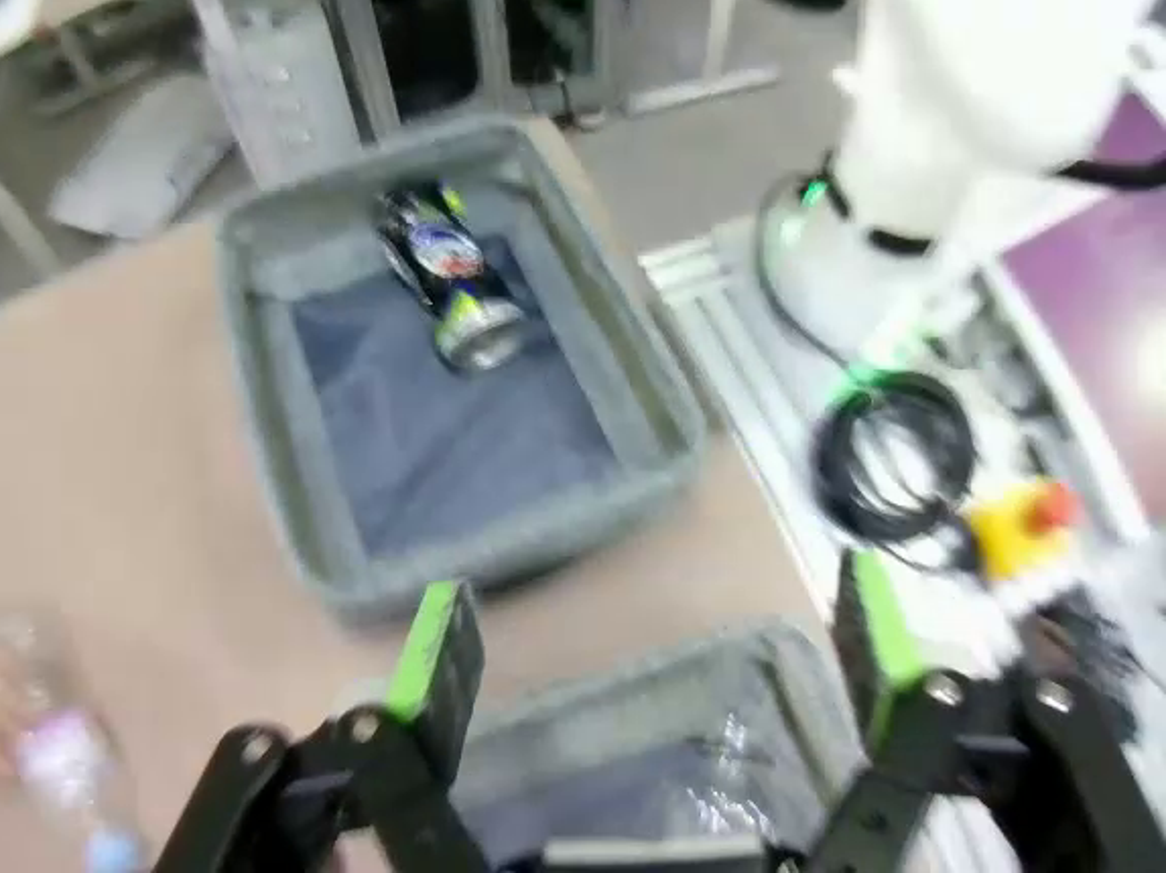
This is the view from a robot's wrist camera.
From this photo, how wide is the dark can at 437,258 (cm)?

The dark can at 437,258: about 4.8 cm.

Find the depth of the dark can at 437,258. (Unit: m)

It's about 0.456 m away.

